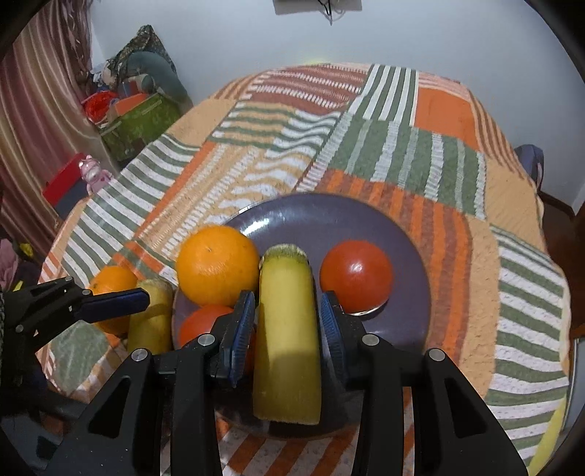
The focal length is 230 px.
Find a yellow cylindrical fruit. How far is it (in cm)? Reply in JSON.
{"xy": [287, 365], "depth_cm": 10.3}
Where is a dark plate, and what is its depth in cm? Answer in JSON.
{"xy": [313, 222], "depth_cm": 18.8}
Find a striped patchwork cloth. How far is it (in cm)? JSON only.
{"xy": [405, 141], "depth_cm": 24.1}
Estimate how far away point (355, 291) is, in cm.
11.9
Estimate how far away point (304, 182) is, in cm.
23.6
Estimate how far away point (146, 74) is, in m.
0.89
